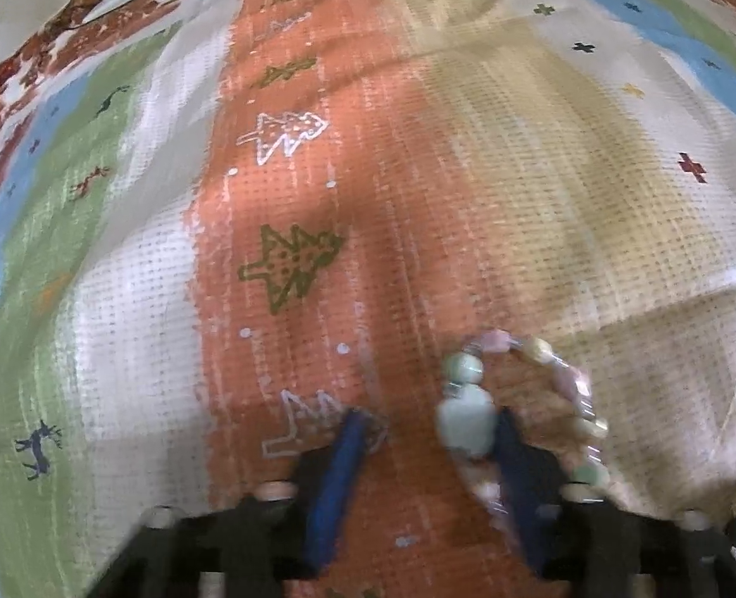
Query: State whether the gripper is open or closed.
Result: It is open.
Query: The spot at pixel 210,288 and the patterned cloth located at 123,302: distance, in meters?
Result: 0.046 m
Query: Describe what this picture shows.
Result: A gripper with dark blue-sided fingers is over a beaded bracelet lying on a colorful striped cloth printed with trees, animals and crosses.
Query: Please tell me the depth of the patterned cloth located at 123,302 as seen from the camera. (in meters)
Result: 0.144 m
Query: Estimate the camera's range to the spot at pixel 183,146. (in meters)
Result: 0.183 m
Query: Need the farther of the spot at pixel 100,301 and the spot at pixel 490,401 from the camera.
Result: the spot at pixel 100,301
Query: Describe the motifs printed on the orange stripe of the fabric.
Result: The orange stripe has outlined trees in white and olive green, with small pale dots between them.
